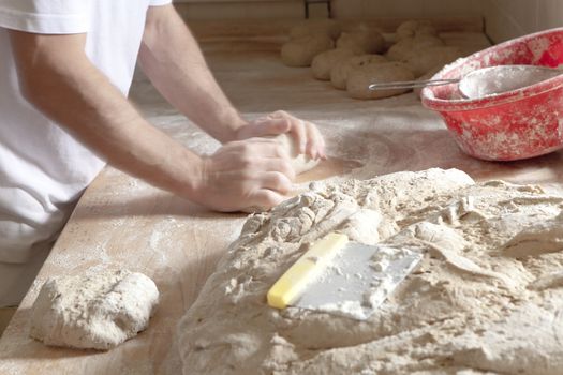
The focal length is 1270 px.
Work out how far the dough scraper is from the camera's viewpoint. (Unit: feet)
3.8
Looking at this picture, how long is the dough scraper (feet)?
0.5
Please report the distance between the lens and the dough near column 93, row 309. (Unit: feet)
4.2
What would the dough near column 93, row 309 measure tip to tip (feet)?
0.4
